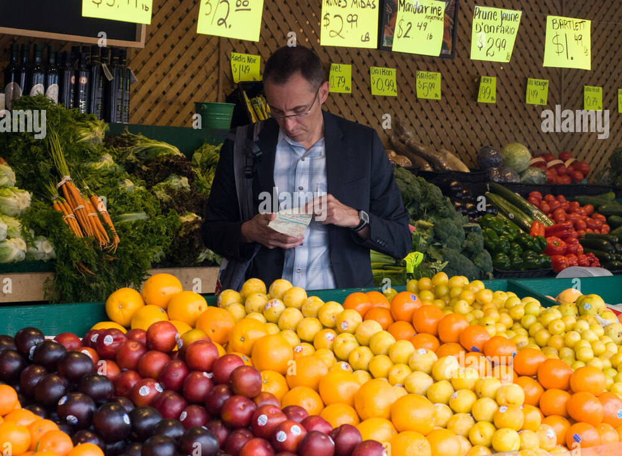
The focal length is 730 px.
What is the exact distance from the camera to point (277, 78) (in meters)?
2.72

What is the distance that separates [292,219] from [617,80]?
590 centimetres

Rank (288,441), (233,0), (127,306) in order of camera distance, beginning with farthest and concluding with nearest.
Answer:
(233,0) > (127,306) > (288,441)

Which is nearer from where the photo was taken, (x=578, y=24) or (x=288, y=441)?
(x=288, y=441)

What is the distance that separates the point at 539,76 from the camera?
6.99m

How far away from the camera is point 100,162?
4.12m

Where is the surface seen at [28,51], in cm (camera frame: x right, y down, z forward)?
(-175, -110, 453)

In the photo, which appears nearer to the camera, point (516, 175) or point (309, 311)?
point (309, 311)

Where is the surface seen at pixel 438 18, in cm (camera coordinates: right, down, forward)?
(68, -112, 396)

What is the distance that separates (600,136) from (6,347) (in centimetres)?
677

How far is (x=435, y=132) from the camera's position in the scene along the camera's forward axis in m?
6.44

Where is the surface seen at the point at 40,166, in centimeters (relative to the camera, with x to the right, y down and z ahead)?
(-142, -32, 381)

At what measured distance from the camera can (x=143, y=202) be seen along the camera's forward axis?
4.07 meters

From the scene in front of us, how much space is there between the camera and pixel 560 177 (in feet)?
22.0

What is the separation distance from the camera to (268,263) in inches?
116

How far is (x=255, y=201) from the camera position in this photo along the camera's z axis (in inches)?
118

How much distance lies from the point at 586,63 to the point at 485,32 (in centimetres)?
70

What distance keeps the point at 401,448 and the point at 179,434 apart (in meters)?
0.48

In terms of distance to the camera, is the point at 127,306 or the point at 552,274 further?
the point at 552,274

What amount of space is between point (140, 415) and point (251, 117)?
3.68 metres

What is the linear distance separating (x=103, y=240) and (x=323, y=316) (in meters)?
1.65

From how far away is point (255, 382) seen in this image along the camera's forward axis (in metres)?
1.66

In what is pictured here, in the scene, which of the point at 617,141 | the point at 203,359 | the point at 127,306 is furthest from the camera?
the point at 617,141
